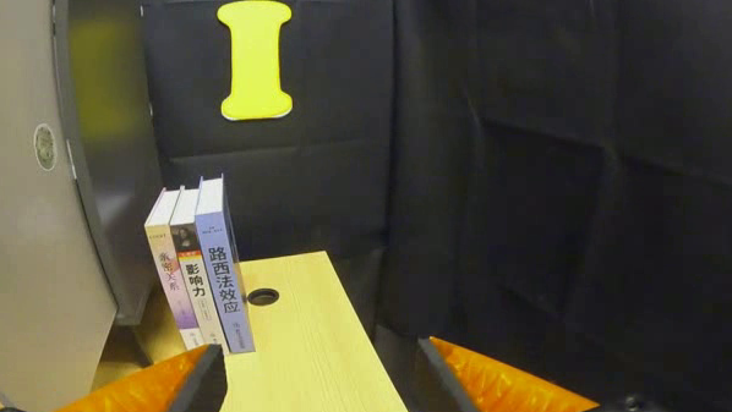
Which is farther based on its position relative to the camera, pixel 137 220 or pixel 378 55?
pixel 378 55

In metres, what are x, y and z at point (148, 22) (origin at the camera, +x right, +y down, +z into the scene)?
(-0.427, -0.417, 0.614)

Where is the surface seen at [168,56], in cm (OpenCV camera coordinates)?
(-39.2, -34.0, 66.1)

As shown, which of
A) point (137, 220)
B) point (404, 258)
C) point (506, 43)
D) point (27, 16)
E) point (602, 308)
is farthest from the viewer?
point (404, 258)

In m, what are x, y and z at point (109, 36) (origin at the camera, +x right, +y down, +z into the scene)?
(-0.317, -0.241, 0.370)

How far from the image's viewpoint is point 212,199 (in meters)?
0.46

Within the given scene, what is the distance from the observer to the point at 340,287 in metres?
0.69

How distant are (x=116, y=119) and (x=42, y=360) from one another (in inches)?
13.66

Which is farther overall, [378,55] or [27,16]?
[378,55]

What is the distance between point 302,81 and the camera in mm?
827

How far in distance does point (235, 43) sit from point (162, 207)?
1.553 feet

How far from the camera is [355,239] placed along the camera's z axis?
41.23 inches

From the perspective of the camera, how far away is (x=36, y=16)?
209 millimetres

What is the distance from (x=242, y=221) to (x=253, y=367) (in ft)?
1.49

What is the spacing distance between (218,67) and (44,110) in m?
0.53

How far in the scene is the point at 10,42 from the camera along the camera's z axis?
17.8 cm

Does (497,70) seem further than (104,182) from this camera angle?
Yes

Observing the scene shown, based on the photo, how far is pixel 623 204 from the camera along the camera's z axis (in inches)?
20.35

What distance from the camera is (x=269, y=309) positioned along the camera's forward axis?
2.039 ft

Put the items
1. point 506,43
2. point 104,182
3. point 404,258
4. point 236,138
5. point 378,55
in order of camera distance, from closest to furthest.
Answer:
point 104,182
point 506,43
point 236,138
point 378,55
point 404,258

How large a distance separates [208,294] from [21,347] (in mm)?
284

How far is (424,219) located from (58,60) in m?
0.85

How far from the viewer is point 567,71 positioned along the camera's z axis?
0.55 meters
